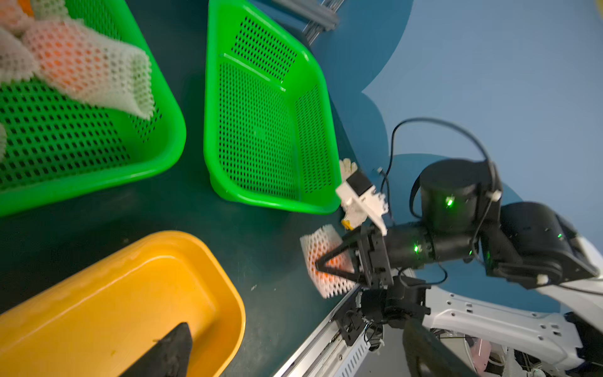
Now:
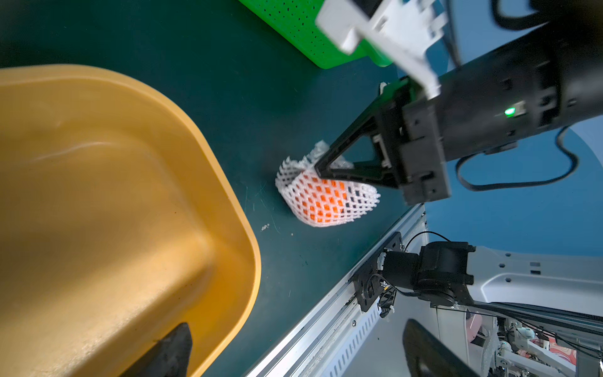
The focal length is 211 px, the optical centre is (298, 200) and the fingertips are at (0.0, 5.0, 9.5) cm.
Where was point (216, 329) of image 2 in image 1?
[221, 356]
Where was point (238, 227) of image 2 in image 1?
[228, 291]
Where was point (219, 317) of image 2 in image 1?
[223, 350]
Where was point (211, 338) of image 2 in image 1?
[218, 362]
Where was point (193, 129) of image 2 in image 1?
[202, 246]
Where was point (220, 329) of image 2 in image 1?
[223, 356]
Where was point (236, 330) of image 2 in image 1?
[231, 357]
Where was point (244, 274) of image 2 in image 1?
[236, 320]
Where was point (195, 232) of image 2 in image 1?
[206, 299]
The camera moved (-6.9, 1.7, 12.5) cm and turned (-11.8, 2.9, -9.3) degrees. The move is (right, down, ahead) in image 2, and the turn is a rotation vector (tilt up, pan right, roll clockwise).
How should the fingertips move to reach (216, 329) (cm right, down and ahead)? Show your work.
Match in image 1: (221, 356)
Lens distortion: small, but non-square pixels can throw off triangulation
Depth ≈ 15.3 cm
Right of the camera ≈ -5.9 cm
Down from the camera ≈ 8.7 cm
Offset = (right, down, depth) - fingertips = (-5.9, 8.7, 15.3) - (0.0, 5.0, 9.5) = (-5.9, 3.7, 5.8) cm
Would closing now pinch that exact spot? no
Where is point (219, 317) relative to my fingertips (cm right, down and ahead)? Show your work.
Match in image 1: (223, 350)
Lens distortion: small, but non-square pixels can throw off triangulation
Depth ≈ 16.2 cm
Right of the camera ≈ -6.0 cm
Down from the camera ≈ 8.3 cm
Offset = (right, down, depth) - fingertips = (-6.0, 8.3, 16.2) - (0.0, 5.0, 9.5) = (-6.0, 3.3, 6.7) cm
Would closing now pinch that exact spot? no
